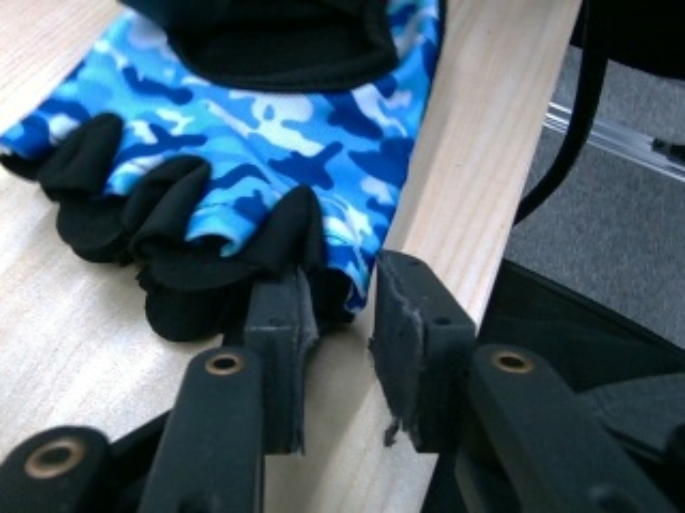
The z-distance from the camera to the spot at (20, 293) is 10.2 cm.
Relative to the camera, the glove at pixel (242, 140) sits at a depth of 10.2 cm.
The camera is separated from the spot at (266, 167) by 10.0 cm.
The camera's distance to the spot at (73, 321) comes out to 10.2 cm.
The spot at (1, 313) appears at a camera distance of 9.9 cm.
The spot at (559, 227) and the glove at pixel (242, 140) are 94.4 cm apart.
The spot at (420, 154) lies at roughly 14.6 cm from the camera.
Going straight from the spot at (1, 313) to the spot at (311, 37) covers 10.0 cm.
